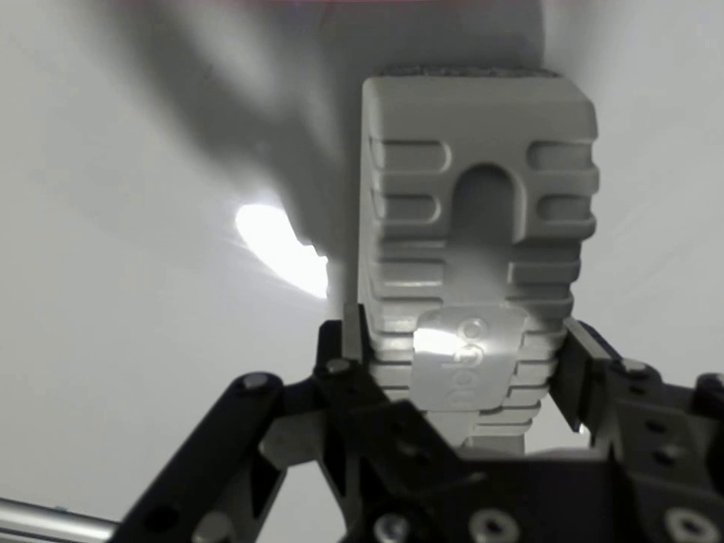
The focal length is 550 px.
1. Give an estimate of the distance between the spot at pixel (x=8, y=121) and the spot at pixel (x=591, y=311).
1) 21.7cm
2) 33.8cm
1
2. Depth of the spot at pixel (x=236, y=464) from the viewer?
1) 16.4cm
2) 9.7cm
2
3. Nearer to camera: the spot at pixel (x=685, y=157), or the spot at pixel (x=93, y=484)?
1) the spot at pixel (x=685, y=157)
2) the spot at pixel (x=93, y=484)
1
4. What is the direct line distance between the spot at pixel (x=685, y=157) and the spot at pixel (x=236, y=464)?
1) 35.0cm
2) 71.5cm
3) 17.1cm
3
5. distance from camera to the spot at pixel (x=8, y=121)?
1) 24.1cm
2) 11.8cm
3) 8.3cm
4) 16.9cm
4
6. Need to know the nearer one: the spot at pixel (x=124, y=185) or the spot at pixel (x=591, y=311).
1) the spot at pixel (x=124, y=185)
2) the spot at pixel (x=591, y=311)
1
